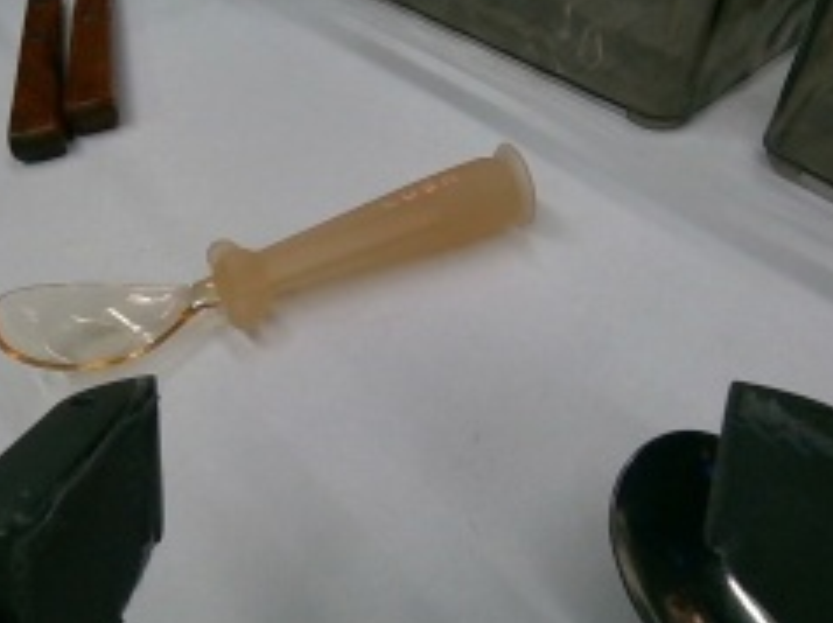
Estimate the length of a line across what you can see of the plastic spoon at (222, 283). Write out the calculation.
Physical size ≈ 13.3 cm
Edge pixels: (1, 349), (531, 192)
Size in the image = sqrt((531 - 1)^2 + (349 - 192)^2) = 553 px
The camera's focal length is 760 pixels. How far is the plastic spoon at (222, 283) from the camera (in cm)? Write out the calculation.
Depth = focal length * physical size / size in the image = 760 * 13.3 / 553 = 18.3 cm
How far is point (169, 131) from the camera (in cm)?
23.5
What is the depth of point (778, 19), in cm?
21.4
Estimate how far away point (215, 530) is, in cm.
14.7
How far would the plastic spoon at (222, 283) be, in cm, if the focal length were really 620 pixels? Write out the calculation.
Depth = focal length * physical size / size in the image = 620 * 13.3 / 553 = 14.9 cm
